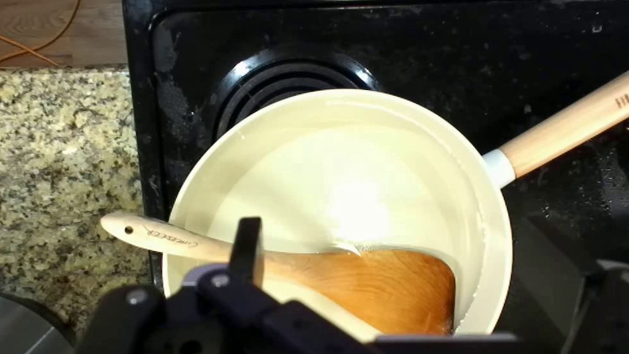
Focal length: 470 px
Q: If you measured from the camera, would the spot at pixel (40, 307) or the spot at pixel (347, 104) be closer?
A: The spot at pixel (347, 104).
Q: I want to know how far the spot at pixel (76, 243) is from the camera.
A: 47.9 cm.
Q: Need to know the nearer one: the spot at pixel (58, 4) or the spot at pixel (8, 206).
A: The spot at pixel (8, 206).
Q: From the camera, how far is the spot at pixel (464, 109)?
A: 43.9 cm.
Q: Estimate depth: the spot at pixel (243, 25).
A: 41.3 cm.
Q: I'm wondering how far the spot at pixel (40, 307) is from the spot at pixel (243, 25).
A: 34.9 cm.
Q: Measure how far the spot at pixel (58, 4) and the spot at pixel (76, 243) are from each other.
A: 101.8 cm.
Q: Next, the distance between the spot at pixel (464, 109) and the spot at pixel (8, 206).
A: 45.7 cm.
